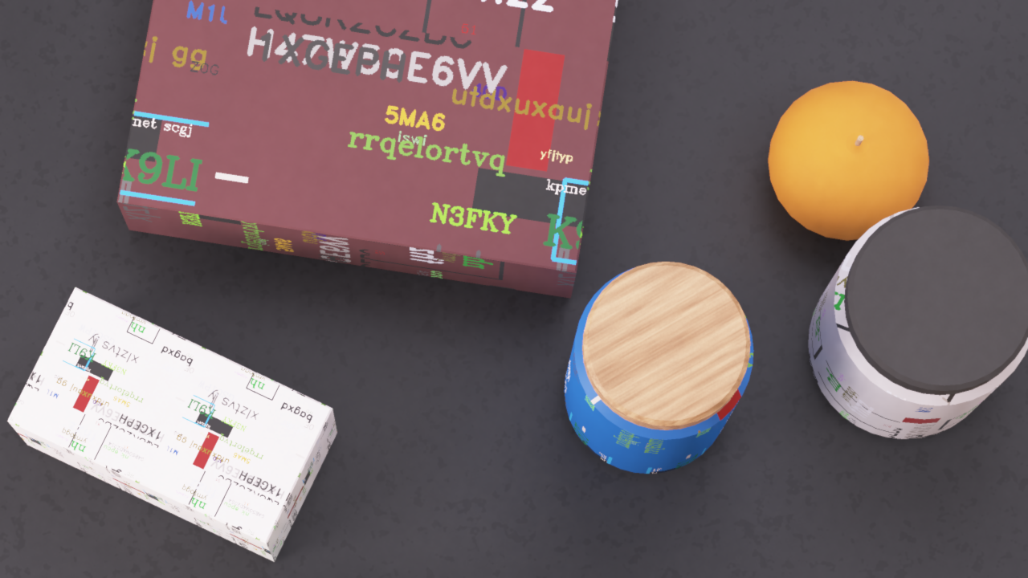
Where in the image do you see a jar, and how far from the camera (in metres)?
(657, 367), 1.361 metres

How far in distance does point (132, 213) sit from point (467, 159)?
0.151 meters

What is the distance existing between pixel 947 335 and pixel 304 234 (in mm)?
286

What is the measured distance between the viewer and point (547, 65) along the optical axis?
1458mm

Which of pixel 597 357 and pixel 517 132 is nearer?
pixel 597 357

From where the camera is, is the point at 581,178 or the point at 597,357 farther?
the point at 581,178

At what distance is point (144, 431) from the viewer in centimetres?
141.0

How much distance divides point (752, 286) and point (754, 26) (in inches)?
4.85

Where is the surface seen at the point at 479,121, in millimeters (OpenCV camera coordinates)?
(-15, -74, 1452)

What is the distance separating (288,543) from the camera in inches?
58.13

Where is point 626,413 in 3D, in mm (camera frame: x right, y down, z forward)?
(46, 51, 1359)

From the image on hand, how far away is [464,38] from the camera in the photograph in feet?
4.788

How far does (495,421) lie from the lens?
148.9 centimetres

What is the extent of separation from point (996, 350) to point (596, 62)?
0.224 m

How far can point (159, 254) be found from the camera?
1.500 m

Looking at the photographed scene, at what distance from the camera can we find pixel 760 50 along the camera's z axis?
5.003 ft

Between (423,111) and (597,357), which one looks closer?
(597,357)

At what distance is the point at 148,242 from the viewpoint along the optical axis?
1.501 metres
